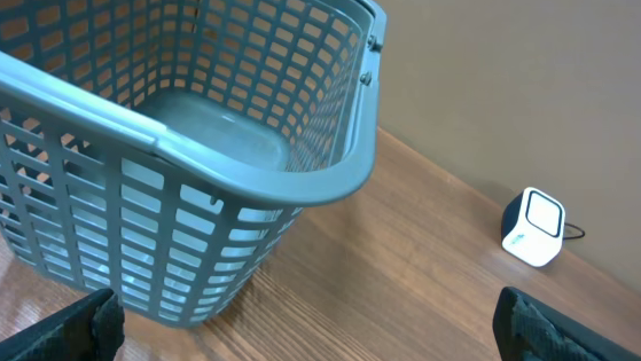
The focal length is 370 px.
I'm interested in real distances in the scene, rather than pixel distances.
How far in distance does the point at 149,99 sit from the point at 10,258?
0.927ft

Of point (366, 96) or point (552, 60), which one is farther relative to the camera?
point (552, 60)

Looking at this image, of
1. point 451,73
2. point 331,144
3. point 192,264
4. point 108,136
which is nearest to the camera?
point 108,136

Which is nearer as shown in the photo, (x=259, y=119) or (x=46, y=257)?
(x=46, y=257)

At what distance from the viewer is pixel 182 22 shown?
1.733ft

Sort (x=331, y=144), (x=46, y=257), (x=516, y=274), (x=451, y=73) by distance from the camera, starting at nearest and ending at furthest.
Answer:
(x=331, y=144)
(x=46, y=257)
(x=516, y=274)
(x=451, y=73)

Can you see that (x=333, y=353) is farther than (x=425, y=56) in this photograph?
No

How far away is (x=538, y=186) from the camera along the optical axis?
2.586 ft

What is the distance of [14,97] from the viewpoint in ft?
0.498

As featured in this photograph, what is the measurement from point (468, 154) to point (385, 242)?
34.8 centimetres

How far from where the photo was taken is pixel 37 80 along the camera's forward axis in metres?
0.153

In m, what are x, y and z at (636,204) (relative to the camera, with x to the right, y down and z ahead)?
(0.608, 0.046, 0.726)

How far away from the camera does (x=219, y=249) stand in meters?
0.232

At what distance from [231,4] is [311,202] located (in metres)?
0.448

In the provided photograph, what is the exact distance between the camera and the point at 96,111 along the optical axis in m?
0.154

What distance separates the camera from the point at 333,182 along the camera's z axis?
7.45 inches

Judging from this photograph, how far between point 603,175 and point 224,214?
2.611 feet

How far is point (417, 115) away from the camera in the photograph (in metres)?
0.825

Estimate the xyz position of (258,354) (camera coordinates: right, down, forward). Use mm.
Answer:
(-66, 186, 394)

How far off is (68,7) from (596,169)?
2.859ft

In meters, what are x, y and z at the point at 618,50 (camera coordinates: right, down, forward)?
(0.497, -0.216, 0.627)

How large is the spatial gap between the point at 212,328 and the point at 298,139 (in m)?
0.300

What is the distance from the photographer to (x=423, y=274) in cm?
57.9
